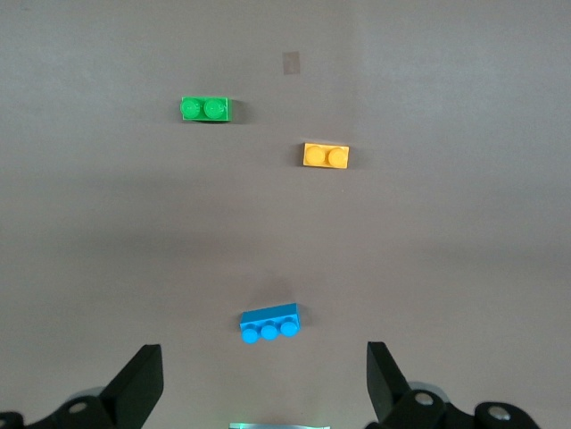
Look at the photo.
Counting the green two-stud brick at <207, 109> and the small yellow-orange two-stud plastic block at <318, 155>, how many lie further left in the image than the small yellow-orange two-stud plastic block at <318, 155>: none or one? one
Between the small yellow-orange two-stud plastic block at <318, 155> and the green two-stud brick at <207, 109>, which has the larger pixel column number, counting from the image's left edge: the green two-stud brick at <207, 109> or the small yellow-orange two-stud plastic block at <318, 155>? the small yellow-orange two-stud plastic block
